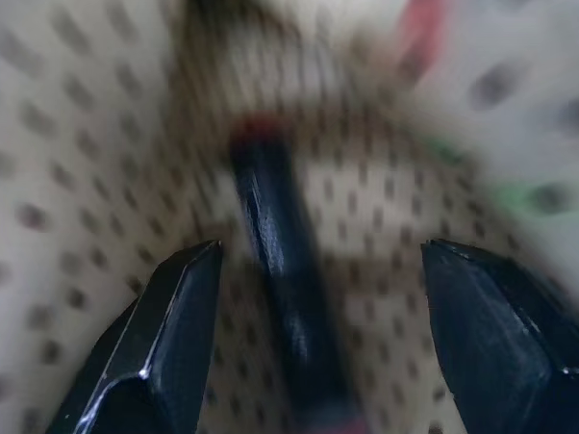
Let me know the depth of the dark marker at [281, 276].
~10.8 centimetres
Answer this for the image: pixel [137, 264] closer to the camera than pixel [374, 272]?
yes
How far off is pixel [374, 272] from the dark marker at [281, 276]?
~2.8 centimetres
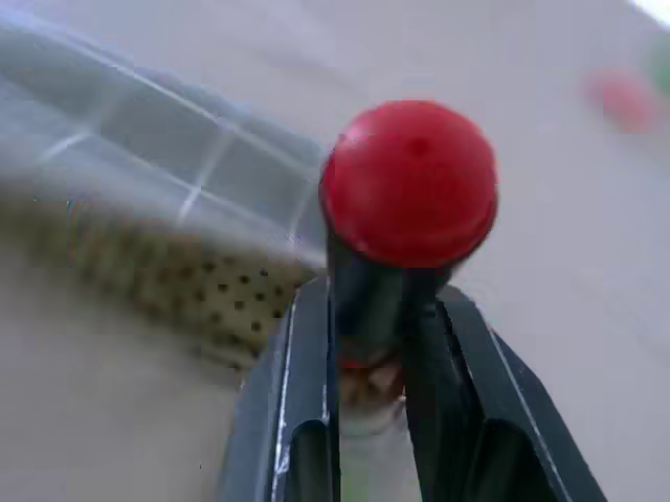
Let me know the depth of the red-capped marker at [407, 182].
~5.8 centimetres
How far off is pixel [444, 352] from the red-capped marker at [407, 182]?
~2.9 centimetres
